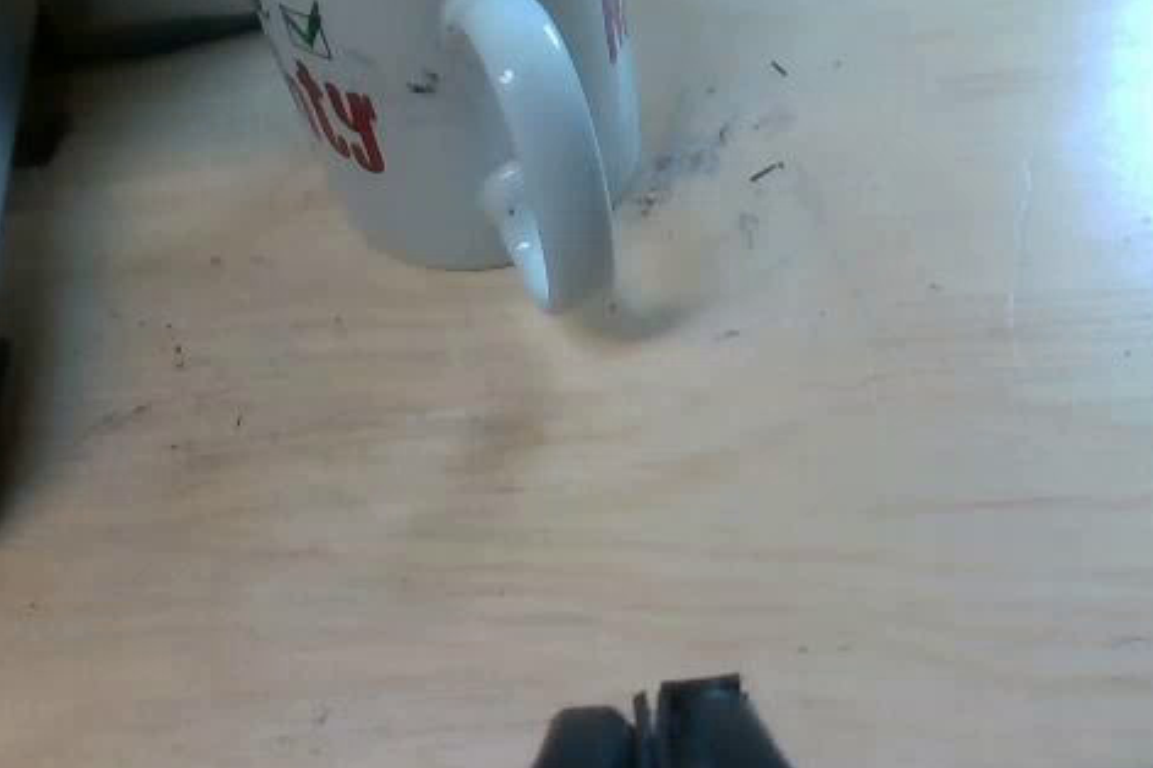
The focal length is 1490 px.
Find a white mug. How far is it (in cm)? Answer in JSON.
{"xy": [432, 69], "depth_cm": 31.1}
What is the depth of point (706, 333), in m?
0.351
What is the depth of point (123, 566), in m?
0.333
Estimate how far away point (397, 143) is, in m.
0.331
